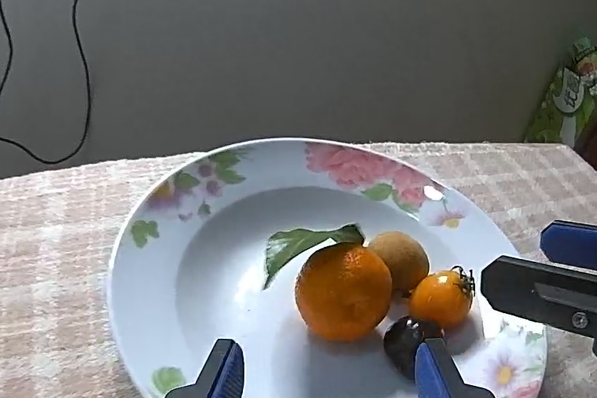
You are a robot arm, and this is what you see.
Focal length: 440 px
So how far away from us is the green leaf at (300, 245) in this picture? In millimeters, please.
roughly 156 mm
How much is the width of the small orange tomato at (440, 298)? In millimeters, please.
roughly 24 mm
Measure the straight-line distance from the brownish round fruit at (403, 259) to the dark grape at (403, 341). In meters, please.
roughly 0.037 m
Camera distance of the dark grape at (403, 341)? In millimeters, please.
roughly 164 mm
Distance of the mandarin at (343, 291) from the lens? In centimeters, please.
roughly 15.4 cm
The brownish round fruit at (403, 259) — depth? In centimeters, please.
roughly 18.5 cm
